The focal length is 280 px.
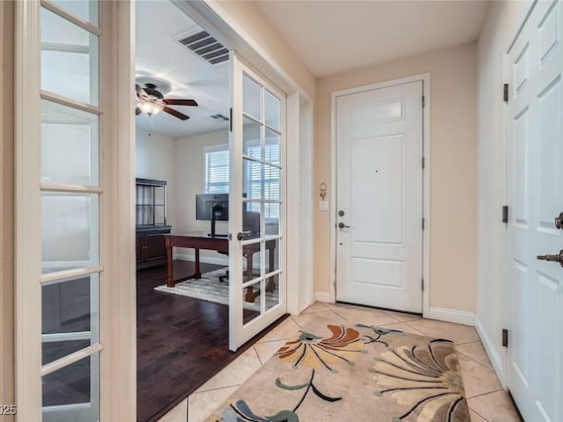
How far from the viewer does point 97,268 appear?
1.17m

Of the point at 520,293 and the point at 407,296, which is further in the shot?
the point at 407,296

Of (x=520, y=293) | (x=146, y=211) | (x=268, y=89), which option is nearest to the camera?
(x=520, y=293)

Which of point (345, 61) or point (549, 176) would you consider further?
point (345, 61)

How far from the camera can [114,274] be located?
3.99 feet

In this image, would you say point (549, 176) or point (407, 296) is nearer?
point (549, 176)

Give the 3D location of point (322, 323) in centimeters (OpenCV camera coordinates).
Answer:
(39, 109, 274)

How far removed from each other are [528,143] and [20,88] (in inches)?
86.4

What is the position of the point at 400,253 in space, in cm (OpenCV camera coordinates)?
(125, 45, 301)

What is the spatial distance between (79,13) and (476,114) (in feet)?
10.00

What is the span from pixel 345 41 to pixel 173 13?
1.54 meters

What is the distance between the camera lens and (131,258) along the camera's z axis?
1.26 metres

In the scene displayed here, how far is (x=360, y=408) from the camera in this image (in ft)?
5.13

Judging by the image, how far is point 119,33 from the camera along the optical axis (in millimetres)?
1232

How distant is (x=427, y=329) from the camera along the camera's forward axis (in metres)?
2.62

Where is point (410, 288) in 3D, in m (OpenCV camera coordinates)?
(1.34, 0.80, 2.97)

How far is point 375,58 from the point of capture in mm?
2997

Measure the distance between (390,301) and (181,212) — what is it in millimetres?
4762

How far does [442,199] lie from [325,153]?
1322 millimetres

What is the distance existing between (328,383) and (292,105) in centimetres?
250

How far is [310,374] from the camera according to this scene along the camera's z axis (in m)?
1.89

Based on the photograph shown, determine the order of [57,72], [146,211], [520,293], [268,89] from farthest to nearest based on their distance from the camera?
1. [146,211]
2. [268,89]
3. [520,293]
4. [57,72]

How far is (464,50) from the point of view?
2.75 m
